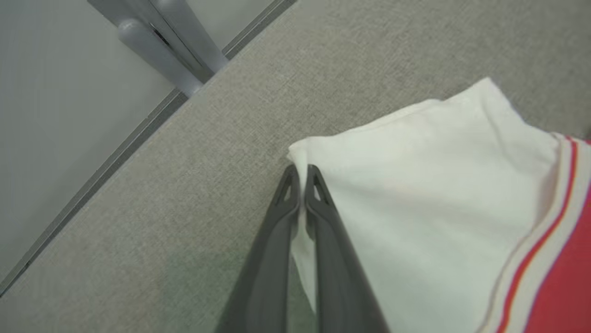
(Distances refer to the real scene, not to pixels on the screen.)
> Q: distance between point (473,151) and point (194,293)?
It's about 15.9 centimeters.
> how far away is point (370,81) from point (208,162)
I get 10.7 centimeters.
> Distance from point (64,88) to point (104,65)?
Roughly 6.1 centimeters in a straight line.
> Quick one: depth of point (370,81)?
It's 13.2 centimeters away.
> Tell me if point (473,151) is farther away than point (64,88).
Nope.
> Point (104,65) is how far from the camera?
The camera is 32.1 centimeters from point (104,65).
